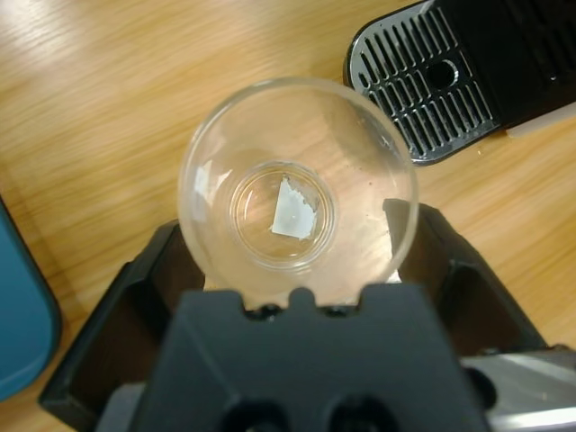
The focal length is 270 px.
Q1. Which one is more distant from the lens: the spot at (117, 26) or the spot at (517, 169)?
A1. The spot at (517, 169).

Q2. camera to the spot at (485, 222) distance pls
A2. 18.0 centimeters.

Q3. i need the depth for the spot at (78, 189)
A3. 14.3 centimeters.

Q4. From the spot at (295, 240), how far is the spot at (117, 26)?
A4. 15.7 centimeters.

Q5. Is the separation between the spot at (295, 240) and the camera under 30 centimeters? Answer yes or no.
A5. Yes.

